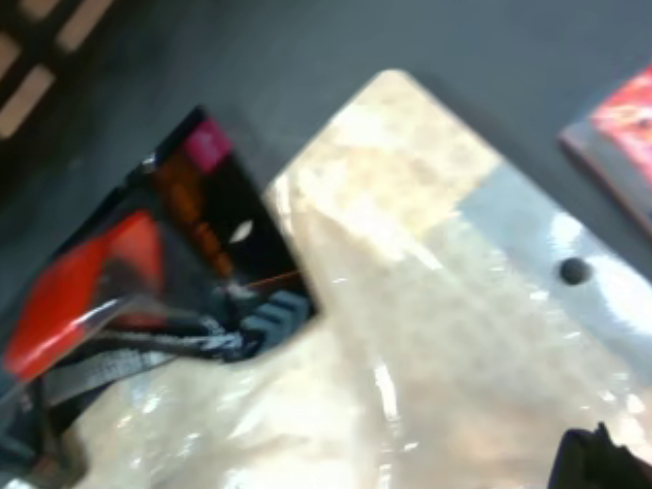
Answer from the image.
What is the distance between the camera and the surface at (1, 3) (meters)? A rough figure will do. It's 0.17 m away.
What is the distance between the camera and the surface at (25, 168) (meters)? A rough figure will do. It's 0.22 m away.
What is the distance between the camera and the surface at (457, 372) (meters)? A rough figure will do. It's 0.20 m away.
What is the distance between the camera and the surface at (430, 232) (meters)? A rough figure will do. It's 0.21 m away.
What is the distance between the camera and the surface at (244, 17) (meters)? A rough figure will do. It's 0.23 m away.
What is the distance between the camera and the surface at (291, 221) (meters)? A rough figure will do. It's 0.21 m away.
